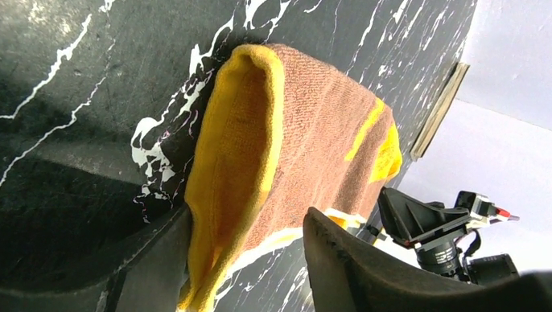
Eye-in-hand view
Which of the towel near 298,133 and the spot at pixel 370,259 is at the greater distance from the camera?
The towel near 298,133.
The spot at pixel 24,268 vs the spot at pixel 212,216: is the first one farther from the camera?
No.
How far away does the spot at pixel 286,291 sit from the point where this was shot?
15.1 in.
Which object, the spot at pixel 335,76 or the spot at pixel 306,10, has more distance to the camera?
The spot at pixel 335,76.
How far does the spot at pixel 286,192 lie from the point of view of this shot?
8.8 in.
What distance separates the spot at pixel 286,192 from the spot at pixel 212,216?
3.4 in.
